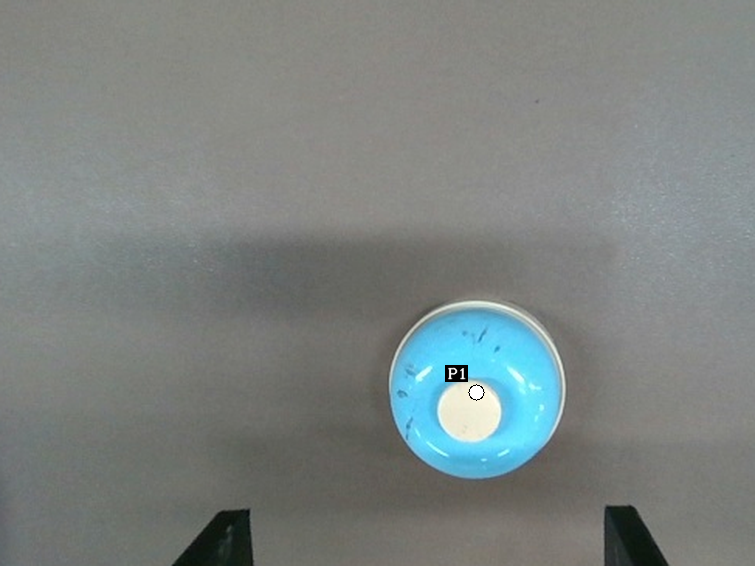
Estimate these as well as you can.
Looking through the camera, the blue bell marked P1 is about 18.6cm away.
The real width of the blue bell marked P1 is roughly 5.9cm.
